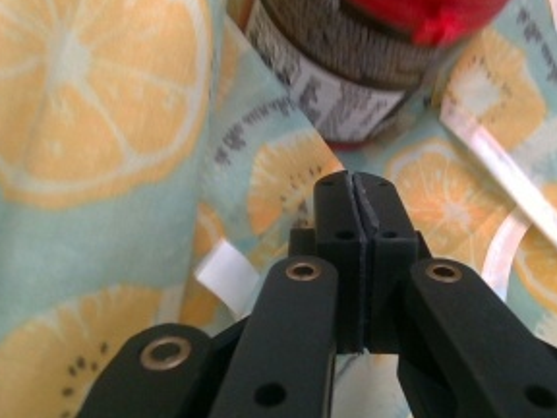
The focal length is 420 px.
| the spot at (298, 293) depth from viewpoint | 7.0 centimetres |
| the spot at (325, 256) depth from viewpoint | 8.4 centimetres |
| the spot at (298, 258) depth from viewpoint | 8.1 centimetres |
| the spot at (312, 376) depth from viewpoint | 5.2 centimetres |
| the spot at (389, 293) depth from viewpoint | 8.3 centimetres |
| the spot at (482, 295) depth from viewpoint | 6.6 centimetres |
